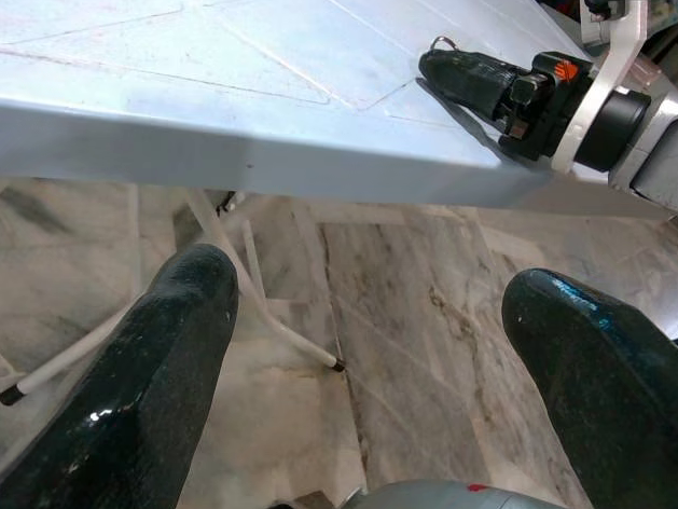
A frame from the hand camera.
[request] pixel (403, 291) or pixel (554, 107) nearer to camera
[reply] Pixel (554, 107)
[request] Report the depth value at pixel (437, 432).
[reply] Approximately 38.3 in
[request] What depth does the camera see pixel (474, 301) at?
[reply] Approximately 49.2 in
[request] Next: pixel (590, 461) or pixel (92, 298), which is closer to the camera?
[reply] Pixel (590, 461)
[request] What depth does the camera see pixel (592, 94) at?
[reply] Approximately 9.4 in
